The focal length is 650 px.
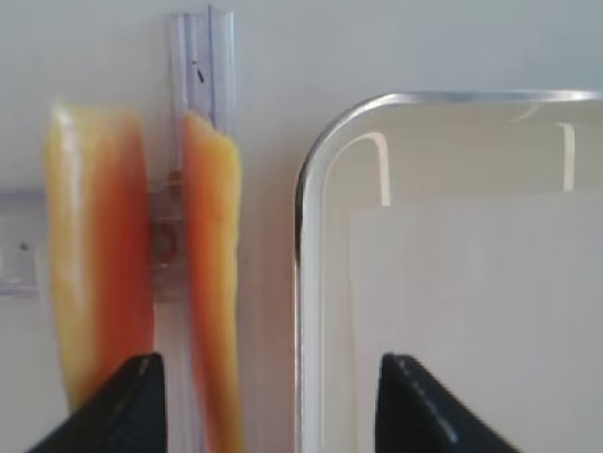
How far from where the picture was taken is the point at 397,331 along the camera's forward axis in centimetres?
22.4

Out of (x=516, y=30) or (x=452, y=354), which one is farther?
(x=452, y=354)

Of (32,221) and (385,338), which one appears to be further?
(385,338)

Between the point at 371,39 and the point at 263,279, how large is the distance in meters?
0.082

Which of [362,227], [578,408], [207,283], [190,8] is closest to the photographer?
[207,283]

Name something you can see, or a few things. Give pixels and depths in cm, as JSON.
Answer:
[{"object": "thin yellow-orange cheese slices", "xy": [213, 338], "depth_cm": 11.7}, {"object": "cream-white rimmed tray", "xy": [300, 338], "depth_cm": 21.6}]

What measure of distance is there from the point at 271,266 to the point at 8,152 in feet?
0.288

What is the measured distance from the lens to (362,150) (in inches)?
8.21

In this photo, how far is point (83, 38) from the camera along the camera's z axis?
0.191m

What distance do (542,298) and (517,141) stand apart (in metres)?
0.054

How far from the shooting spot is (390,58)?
202mm

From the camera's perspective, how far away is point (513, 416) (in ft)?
0.774

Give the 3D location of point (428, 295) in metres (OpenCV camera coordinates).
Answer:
(0.042, 0.023, 0.222)

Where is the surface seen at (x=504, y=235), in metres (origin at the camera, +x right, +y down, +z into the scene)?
(0.067, 0.003, 0.221)

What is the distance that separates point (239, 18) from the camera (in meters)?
0.195

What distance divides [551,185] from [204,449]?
0.145 metres

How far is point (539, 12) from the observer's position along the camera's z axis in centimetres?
20.4

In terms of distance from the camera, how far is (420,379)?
0.106 m
